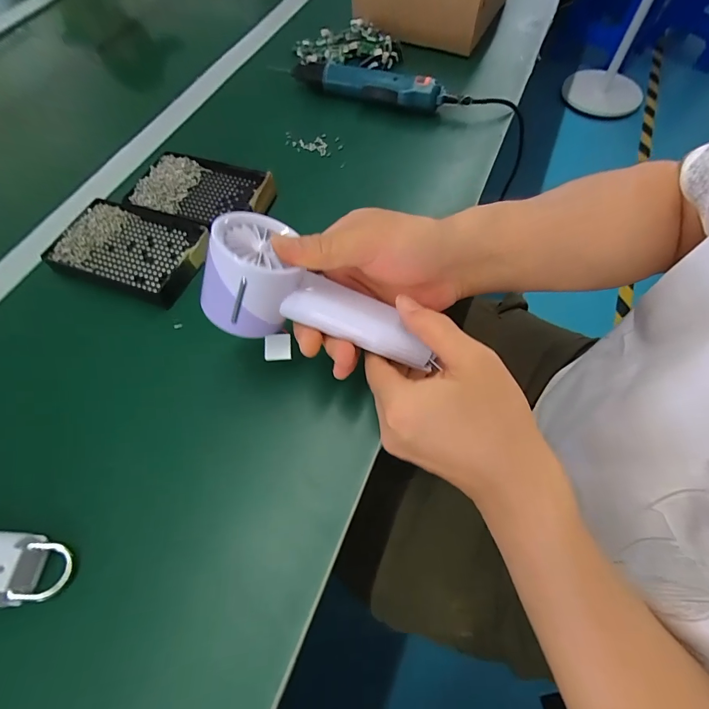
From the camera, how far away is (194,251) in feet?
1.202

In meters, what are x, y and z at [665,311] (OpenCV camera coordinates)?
(0.249, -0.034, 0.303)

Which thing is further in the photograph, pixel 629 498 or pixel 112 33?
pixel 112 33

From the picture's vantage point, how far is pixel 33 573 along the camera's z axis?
250 mm

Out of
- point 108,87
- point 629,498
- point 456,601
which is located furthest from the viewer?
point 108,87

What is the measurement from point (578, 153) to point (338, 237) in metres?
2.030

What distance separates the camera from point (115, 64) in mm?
1244

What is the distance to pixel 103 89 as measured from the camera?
4.309ft

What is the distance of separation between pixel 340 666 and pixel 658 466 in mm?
851

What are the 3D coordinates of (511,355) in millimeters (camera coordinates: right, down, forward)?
(196, 2, 474)

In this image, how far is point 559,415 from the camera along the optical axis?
36.5 cm

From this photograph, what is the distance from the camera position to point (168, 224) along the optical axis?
389 millimetres

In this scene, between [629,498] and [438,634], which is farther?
[438,634]

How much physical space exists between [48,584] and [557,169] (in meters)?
2.144

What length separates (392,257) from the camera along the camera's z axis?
0.245 metres

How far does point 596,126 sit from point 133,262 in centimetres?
216.3

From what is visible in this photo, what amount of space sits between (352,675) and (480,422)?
0.890m

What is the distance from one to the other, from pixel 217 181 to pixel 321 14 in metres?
0.534

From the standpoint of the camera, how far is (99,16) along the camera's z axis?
3.453 feet

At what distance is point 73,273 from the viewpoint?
0.368 meters

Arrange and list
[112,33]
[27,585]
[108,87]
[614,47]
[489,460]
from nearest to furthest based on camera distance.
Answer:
[489,460], [27,585], [112,33], [108,87], [614,47]

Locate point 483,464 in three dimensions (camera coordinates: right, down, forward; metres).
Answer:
(0.075, 0.064, 0.222)
